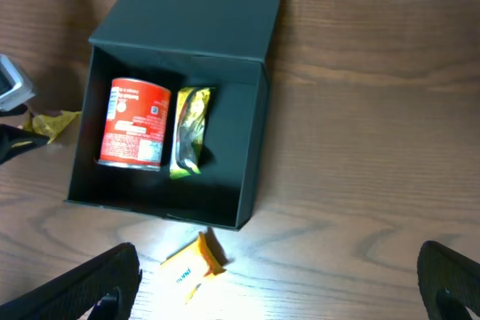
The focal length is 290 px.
Figure out the distance from the fingertips to the yellow-green snack packet seen at (194,96). Round it. Answer: 29 centimeters.
Left or right: which way must the jaws travel to line up with the can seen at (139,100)? Answer: Left.
How far must you still advance to be level with the yellow biscuit packet seen at (192,267)? Round it. Answer: 19 centimeters.
up/down in my cam frame to face the yellow biscuit packet seen at (192,267) Answer: Down.
Moving forward 60 centimeters along where it's aimed, does the hand stay short of the can? Write 1 for yes and 0 for no. Answer: 0
